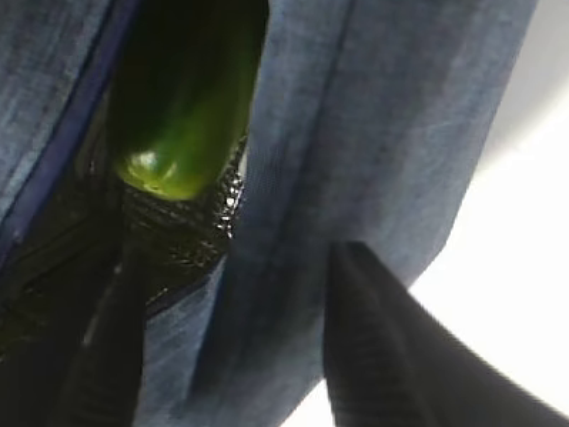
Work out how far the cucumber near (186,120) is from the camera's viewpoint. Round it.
The cucumber near (186,120) sits about 21cm away.

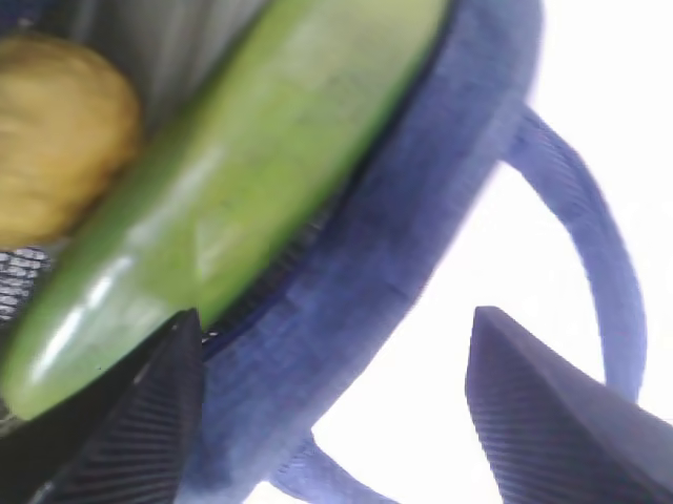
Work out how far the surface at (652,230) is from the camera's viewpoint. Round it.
The surface at (652,230) sits about 19cm away.

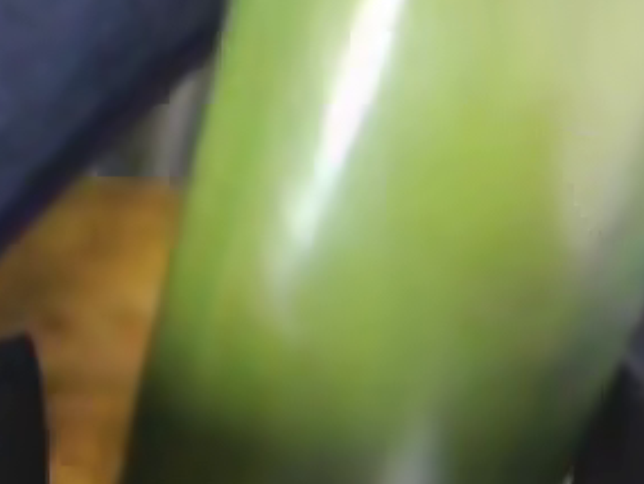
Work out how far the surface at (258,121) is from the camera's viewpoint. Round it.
The surface at (258,121) sits about 8cm away.

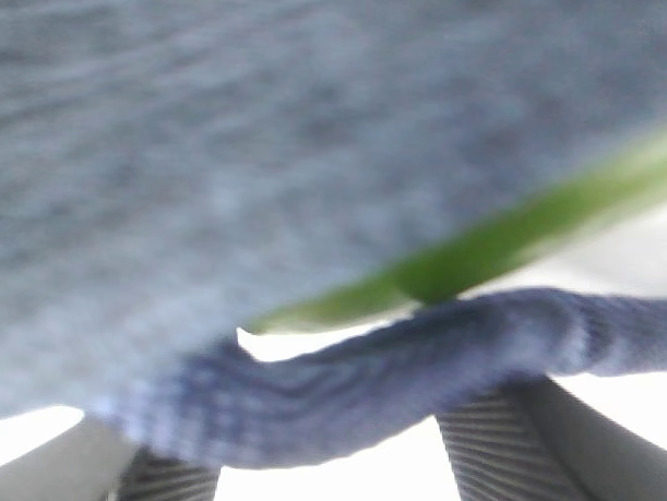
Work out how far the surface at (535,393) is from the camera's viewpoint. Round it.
The surface at (535,393) sits about 8cm away.

